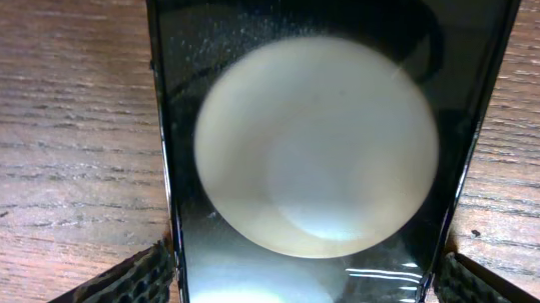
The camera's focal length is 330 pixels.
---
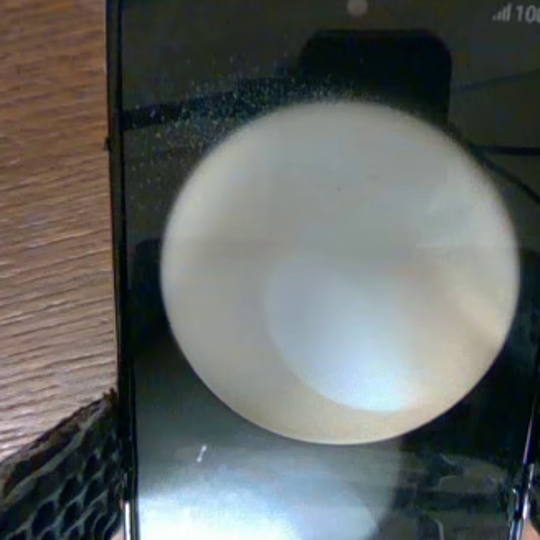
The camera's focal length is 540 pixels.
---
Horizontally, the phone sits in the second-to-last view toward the right.
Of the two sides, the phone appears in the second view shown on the right.
